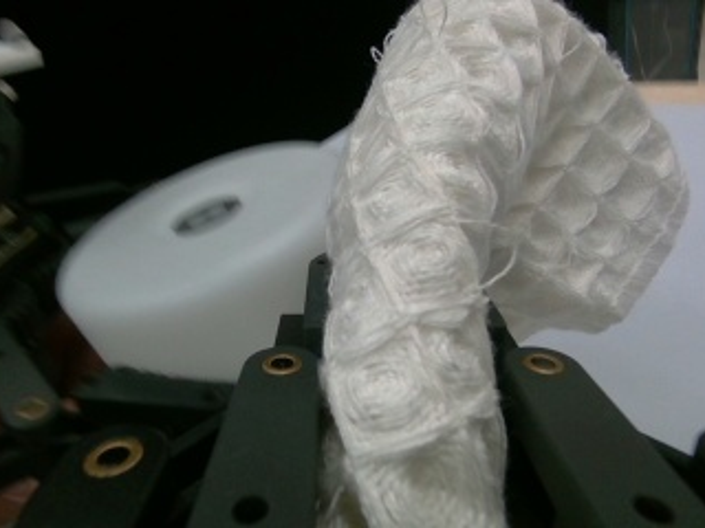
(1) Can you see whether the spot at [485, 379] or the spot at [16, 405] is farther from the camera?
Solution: the spot at [16, 405]
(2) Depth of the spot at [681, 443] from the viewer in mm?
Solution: approximately 170 mm
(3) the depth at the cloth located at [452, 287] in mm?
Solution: approximately 66 mm
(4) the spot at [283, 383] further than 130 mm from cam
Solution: nope
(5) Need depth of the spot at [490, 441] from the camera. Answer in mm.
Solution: approximately 63 mm
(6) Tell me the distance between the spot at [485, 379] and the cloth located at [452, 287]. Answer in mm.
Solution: approximately 13 mm
